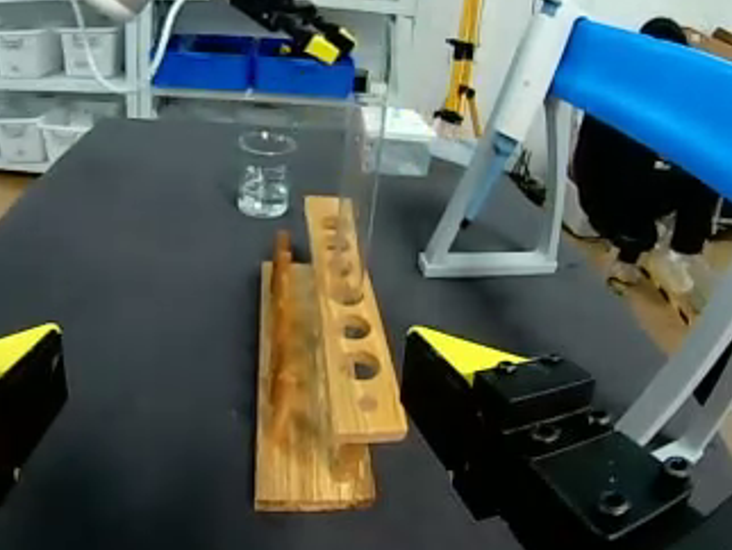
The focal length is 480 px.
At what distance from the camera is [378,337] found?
0.885 feet

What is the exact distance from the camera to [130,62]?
1651mm

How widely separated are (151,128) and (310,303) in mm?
567

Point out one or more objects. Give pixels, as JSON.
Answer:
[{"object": "rack", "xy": [319, 351]}, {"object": "beaker", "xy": [267, 173]}]

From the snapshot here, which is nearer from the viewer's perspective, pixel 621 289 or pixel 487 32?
pixel 621 289

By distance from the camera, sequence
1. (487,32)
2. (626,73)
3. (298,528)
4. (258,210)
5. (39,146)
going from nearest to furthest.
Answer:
1. (298,528)
2. (626,73)
3. (258,210)
4. (39,146)
5. (487,32)

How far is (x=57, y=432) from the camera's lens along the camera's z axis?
0.25 m

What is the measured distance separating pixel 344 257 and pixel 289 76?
163.8 cm

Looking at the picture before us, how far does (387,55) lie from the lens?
2.33 meters

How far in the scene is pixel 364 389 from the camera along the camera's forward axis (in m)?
0.24

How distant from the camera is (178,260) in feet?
1.43

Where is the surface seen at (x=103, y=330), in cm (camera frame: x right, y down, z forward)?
(-20.2, 5.2, 33.9)

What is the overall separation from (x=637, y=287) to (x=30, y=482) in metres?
2.36

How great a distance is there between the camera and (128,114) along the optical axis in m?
1.79

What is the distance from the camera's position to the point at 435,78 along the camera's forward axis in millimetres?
2411

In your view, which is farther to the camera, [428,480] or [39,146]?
[39,146]

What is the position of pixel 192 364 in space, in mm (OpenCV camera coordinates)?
(-123, 70, 334)

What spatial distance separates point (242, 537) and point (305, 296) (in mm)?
178
